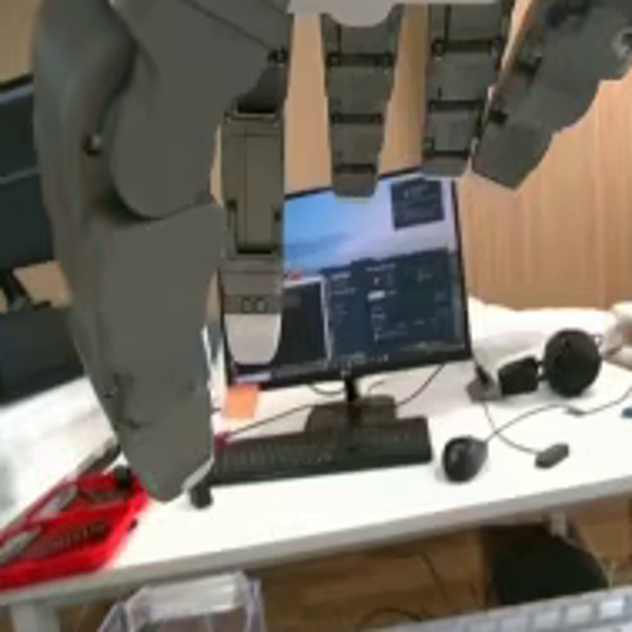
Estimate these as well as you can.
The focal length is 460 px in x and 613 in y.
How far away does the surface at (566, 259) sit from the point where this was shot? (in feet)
roughly 8.0 feet
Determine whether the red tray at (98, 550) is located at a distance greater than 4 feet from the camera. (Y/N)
N
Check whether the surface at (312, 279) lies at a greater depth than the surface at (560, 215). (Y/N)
N
